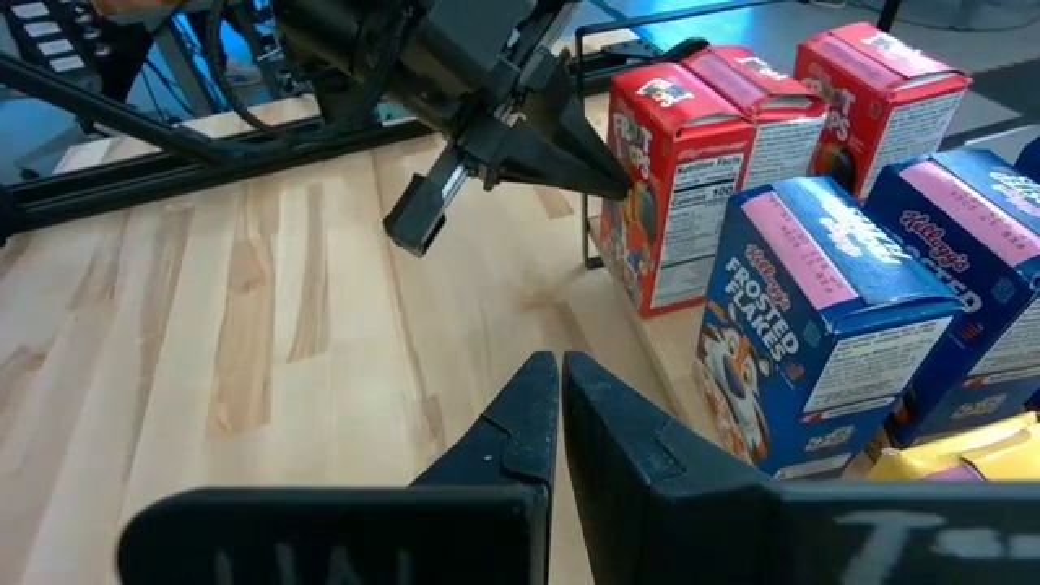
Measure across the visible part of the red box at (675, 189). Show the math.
Real span ~ 13.3 cm
Endpoints: (665, 311), (686, 70)
Span in pixels = sqrt((686 - 665)**2 + (311 - 70)**2) = 242 px
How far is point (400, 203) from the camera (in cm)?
25.8
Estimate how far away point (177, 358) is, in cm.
39.3
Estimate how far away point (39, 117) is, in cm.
218.1
